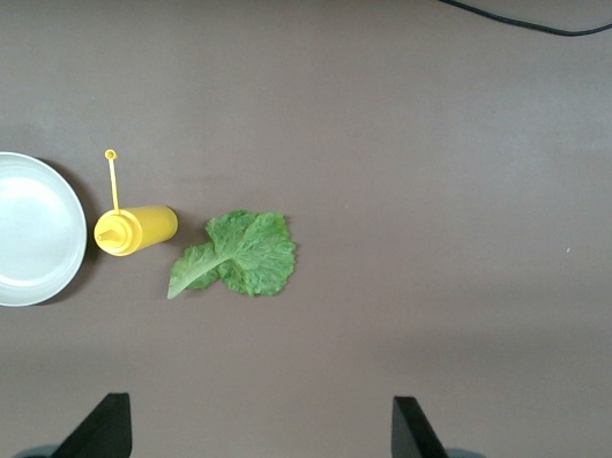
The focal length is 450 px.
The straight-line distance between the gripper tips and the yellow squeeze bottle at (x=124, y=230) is 0.321 metres.
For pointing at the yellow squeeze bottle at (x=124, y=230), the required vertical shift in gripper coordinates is up.
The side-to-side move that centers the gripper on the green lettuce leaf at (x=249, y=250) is 0.042 metres to the left.
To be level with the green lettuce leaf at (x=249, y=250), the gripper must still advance 0.409 metres.
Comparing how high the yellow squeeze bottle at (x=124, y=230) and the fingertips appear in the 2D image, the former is higher.
